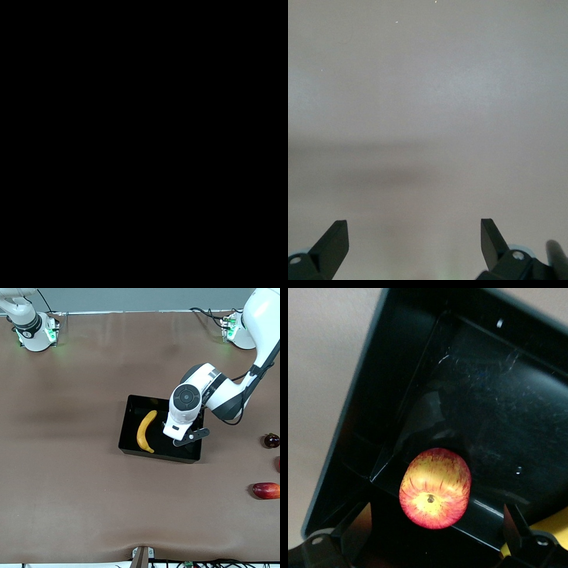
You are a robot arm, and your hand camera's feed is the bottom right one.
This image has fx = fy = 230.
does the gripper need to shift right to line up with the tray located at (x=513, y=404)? Yep.
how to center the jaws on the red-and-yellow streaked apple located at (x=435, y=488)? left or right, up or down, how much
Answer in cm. 0.4 to the left, 0.8 up
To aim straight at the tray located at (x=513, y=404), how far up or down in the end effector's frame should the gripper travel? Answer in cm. 8.3 up
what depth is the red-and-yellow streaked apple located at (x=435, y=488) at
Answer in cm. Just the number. 19.8
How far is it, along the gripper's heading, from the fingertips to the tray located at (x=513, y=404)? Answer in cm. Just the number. 7.6
